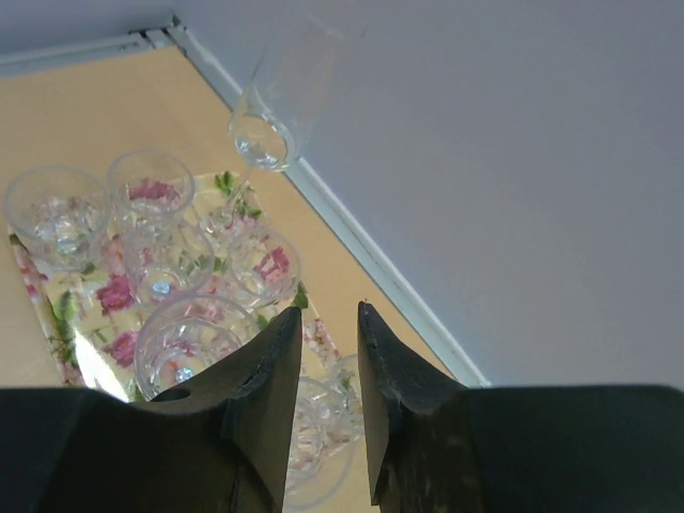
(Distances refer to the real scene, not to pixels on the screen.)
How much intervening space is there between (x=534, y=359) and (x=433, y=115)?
0.279m

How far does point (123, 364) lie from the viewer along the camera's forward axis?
327 millimetres

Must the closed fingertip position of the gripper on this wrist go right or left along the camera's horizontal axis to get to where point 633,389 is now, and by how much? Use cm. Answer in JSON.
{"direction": "right", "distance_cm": 2.8}

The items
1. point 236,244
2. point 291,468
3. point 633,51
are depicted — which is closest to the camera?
point 633,51

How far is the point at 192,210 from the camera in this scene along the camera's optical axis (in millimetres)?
414

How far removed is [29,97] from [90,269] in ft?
0.603

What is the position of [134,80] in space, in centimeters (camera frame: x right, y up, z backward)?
(-22.7, 19.3, -45.2)

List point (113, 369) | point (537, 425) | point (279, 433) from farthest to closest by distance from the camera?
1. point (113, 369)
2. point (279, 433)
3. point (537, 425)

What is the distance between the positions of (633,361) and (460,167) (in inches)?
9.45

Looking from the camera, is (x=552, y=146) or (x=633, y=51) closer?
(x=633, y=51)

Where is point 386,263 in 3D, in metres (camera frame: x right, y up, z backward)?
(0.051, -0.005, -0.514)

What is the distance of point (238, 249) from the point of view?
417 millimetres

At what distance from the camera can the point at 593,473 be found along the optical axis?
0.096ft

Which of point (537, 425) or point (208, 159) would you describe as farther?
point (208, 159)

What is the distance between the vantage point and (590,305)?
1.256 feet

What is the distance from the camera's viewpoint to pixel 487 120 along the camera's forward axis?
358 millimetres

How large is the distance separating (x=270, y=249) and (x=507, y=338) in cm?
27.4

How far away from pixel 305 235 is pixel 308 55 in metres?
0.239

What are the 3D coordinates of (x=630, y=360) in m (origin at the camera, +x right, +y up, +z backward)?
(0.265, -0.093, -0.387)

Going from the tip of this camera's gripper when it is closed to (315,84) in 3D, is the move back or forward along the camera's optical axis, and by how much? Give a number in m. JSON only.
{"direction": "forward", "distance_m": 0.123}

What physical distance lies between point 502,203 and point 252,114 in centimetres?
23.4

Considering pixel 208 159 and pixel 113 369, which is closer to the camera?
pixel 113 369

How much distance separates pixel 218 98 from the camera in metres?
0.499

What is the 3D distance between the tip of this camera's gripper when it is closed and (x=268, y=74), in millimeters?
197

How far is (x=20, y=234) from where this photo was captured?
0.328m

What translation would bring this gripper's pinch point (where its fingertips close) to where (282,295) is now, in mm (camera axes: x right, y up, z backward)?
(-55, -16, -270)

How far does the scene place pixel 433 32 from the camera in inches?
13.73
